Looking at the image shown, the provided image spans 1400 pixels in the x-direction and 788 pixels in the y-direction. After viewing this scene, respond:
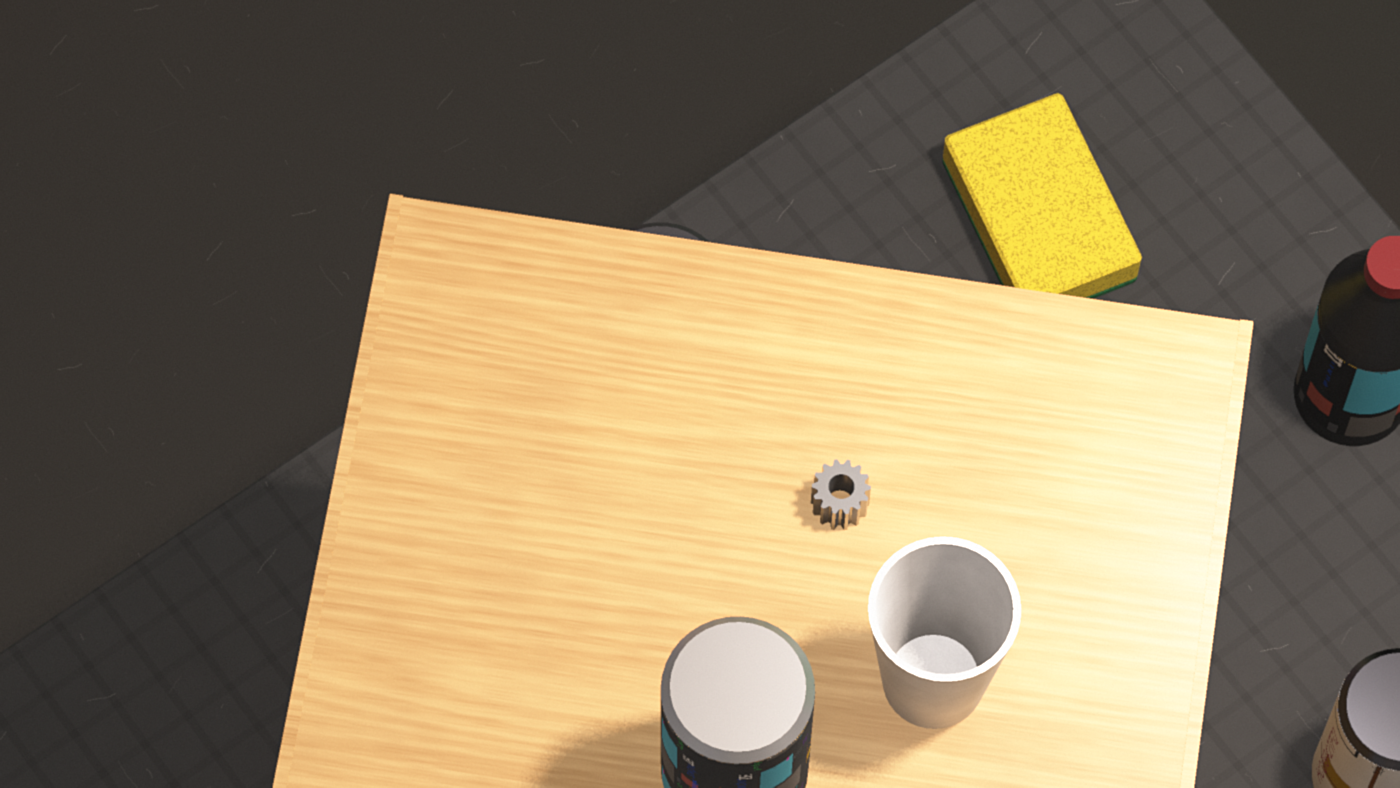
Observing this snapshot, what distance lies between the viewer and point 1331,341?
265.6 centimetres

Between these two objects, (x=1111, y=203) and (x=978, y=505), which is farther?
(x=1111, y=203)

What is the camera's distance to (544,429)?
91.31 inches

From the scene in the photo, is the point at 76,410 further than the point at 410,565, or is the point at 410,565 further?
the point at 76,410

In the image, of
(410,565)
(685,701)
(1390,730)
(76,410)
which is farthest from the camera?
(76,410)

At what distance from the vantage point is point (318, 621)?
2284mm

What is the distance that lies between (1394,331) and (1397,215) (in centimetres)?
99.5

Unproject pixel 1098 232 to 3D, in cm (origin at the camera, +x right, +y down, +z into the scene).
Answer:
(21.9, -8.9, 277.2)

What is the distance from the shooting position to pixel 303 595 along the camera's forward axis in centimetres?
272.7

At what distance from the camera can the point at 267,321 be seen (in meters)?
3.577

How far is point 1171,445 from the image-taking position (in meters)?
2.318

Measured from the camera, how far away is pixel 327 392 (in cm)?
355.7

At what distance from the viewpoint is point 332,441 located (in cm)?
276.0

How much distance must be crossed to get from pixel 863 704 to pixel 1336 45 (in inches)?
58.85

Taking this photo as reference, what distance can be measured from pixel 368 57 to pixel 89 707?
1.039m

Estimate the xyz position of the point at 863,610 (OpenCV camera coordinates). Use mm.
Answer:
(74, 98, 2288)

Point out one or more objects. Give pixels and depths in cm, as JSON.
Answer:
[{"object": "gear", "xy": [845, 483], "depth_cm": 229.9}, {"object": "sponge", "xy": [1041, 203], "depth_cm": 277.8}]

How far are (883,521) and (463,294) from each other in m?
0.224
